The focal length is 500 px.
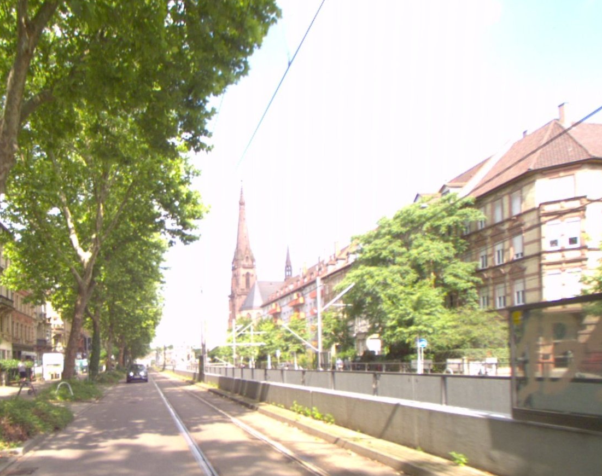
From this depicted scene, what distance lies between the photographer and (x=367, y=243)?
55.7 metres

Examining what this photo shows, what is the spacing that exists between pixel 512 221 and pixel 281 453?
4431cm

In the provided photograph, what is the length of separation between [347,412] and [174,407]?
32.5ft

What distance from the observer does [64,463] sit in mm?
7255

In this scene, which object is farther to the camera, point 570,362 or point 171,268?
point 171,268

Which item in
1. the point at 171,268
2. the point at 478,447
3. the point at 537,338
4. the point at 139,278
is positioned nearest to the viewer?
the point at 537,338

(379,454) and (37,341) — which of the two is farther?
(37,341)

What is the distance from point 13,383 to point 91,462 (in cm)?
2932

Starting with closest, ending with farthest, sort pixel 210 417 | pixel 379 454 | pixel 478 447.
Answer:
1. pixel 478 447
2. pixel 379 454
3. pixel 210 417

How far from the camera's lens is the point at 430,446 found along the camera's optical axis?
7.09 m

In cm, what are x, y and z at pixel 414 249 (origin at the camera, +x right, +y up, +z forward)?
(957, -147, 5117)

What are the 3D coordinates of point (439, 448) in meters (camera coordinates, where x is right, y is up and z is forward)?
(1.77, -2.73, 6.76)

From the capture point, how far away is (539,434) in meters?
5.31

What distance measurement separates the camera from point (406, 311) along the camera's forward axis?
42.2m

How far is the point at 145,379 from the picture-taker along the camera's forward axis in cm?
3823

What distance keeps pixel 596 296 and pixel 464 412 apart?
10.2m

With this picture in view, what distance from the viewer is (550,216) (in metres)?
45.2

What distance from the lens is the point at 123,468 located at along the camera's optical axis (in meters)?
6.93

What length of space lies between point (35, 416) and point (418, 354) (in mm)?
43276

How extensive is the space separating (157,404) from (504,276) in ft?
127

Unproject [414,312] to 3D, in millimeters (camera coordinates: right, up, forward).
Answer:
(8174, -5852, 41688)

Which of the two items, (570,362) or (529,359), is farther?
(529,359)

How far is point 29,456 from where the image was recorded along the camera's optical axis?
25.7 ft
